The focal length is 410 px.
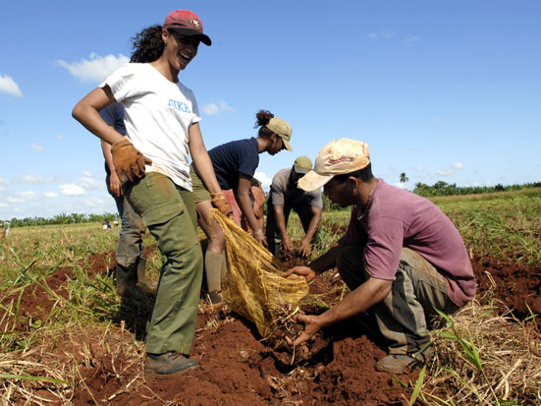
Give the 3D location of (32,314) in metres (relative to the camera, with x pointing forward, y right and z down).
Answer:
(2.94, -1.66, 0.78)

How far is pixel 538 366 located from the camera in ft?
6.32

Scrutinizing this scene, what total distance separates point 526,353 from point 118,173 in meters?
2.28

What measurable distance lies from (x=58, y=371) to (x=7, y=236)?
23.5ft

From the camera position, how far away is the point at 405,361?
6.84ft

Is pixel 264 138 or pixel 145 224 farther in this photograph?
pixel 264 138

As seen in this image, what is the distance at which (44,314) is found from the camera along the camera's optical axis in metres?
2.93

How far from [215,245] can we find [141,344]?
1.16 metres

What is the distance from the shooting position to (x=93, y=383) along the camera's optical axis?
6.93 ft

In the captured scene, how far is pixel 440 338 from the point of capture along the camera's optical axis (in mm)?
2187

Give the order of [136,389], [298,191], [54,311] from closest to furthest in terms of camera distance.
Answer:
[136,389]
[54,311]
[298,191]

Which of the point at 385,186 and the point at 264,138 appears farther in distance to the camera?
the point at 264,138

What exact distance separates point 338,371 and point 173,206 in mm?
1197

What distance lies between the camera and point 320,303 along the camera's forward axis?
120 inches

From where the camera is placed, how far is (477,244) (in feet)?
15.0

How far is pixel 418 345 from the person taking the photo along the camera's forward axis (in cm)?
215

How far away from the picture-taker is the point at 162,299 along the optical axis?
7.07 feet

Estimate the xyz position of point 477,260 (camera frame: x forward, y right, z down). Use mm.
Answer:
(4203, 2125, 584)

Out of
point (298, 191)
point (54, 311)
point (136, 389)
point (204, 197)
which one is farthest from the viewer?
point (298, 191)

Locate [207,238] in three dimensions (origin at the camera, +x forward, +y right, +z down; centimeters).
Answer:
(382, -58, 32)

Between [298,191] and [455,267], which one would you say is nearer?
[455,267]

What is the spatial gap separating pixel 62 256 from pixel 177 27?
12.2 ft

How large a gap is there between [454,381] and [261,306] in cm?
108
